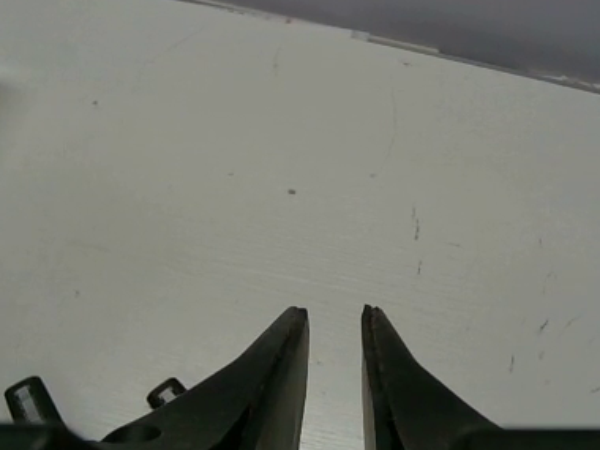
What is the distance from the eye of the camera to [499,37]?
64.5 centimetres

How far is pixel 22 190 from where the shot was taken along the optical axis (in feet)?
1.754

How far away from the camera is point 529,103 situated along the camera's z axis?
0.608 m

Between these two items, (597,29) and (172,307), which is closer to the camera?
(172,307)

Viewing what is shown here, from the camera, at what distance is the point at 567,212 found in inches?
20.84

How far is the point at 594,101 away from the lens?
613mm

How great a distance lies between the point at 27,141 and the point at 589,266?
49.6 centimetres

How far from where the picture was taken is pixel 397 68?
0.633 m

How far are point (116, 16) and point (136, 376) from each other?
1.329 ft

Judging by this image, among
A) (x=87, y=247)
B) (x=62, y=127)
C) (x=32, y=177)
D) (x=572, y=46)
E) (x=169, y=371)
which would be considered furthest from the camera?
(x=572, y=46)

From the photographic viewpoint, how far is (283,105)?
0.598 m

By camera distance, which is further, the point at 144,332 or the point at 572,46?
the point at 572,46

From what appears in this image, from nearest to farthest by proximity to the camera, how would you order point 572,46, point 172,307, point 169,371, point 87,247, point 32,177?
1. point 169,371
2. point 172,307
3. point 87,247
4. point 32,177
5. point 572,46

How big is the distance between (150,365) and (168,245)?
10.2cm

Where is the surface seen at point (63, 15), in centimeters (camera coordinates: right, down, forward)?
(-24.1, -21.6, 67.1)

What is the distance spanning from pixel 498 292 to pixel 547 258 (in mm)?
59

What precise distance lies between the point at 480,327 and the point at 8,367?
0.341 m

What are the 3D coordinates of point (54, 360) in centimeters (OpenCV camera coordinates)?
(-17.1, 9.6, 44.5)

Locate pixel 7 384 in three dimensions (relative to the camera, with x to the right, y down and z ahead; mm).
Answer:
(-199, 109, 436)

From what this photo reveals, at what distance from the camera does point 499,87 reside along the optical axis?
621mm

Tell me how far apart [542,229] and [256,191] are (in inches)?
9.77

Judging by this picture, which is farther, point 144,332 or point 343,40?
point 343,40

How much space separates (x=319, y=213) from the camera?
1.718 feet
